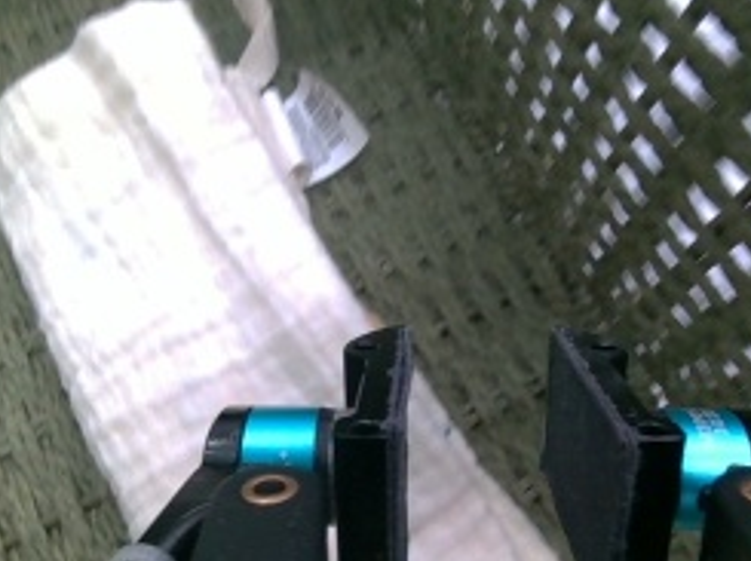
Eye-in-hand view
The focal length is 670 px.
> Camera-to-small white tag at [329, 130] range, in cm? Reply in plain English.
20.8 centimeters, roughly.
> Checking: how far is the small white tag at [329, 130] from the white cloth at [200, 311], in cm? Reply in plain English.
7.1 centimeters or so.
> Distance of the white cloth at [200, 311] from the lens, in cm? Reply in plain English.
It's about 18.4 centimeters away.
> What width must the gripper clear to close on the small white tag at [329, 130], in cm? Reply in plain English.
About 1.9 centimeters, judging by the image.
